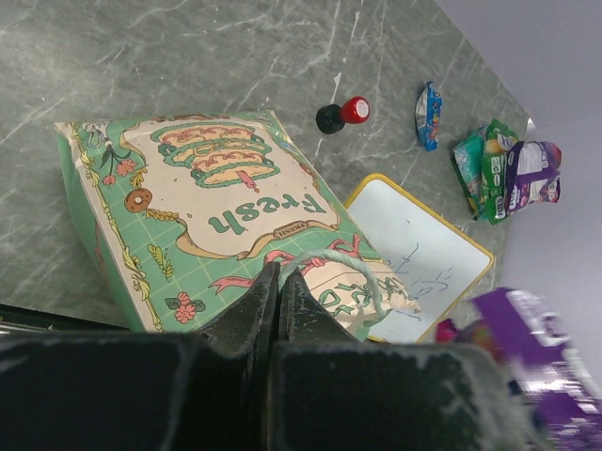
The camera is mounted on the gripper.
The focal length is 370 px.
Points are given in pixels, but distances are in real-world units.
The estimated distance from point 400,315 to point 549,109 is 71.7 cm.
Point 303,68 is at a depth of 52.4 cm.
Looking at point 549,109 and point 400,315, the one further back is point 549,109.
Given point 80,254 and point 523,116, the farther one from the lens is point 523,116.
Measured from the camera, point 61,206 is 35.6 cm away.
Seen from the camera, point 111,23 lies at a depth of 37.9 cm.
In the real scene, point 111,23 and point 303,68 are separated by 24.9 cm, point to point.
